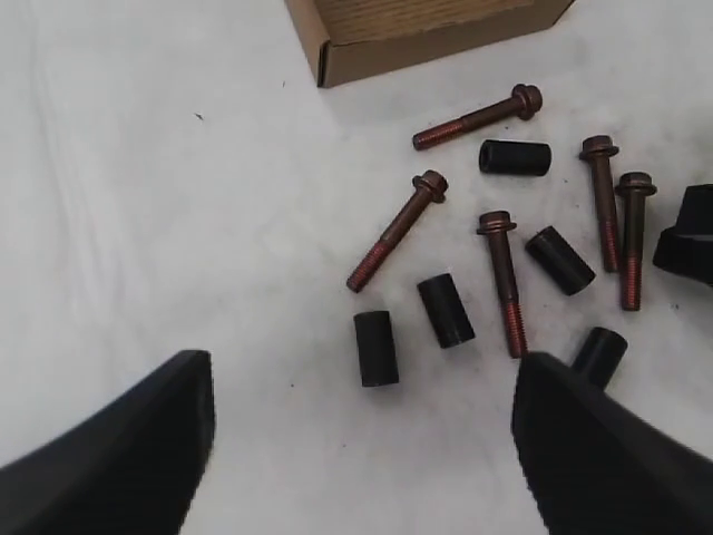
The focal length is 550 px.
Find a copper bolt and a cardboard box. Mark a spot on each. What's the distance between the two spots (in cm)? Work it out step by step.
Copper bolt: pixel (431, 184), depth ≈ 27.5 cm
Cardboard box: pixel (387, 44), depth ≈ 27.1 cm
Offset across the image ≈ 7.2 cm
Depth offset = 27.5 − 27.1 = 0.4 cm
Total distance = √(offset across the image² + depth offset²) = √(7.2² + 0.4²) = 7.2 cm
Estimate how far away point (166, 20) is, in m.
0.293
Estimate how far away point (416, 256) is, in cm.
28.2
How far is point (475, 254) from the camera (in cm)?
28.6
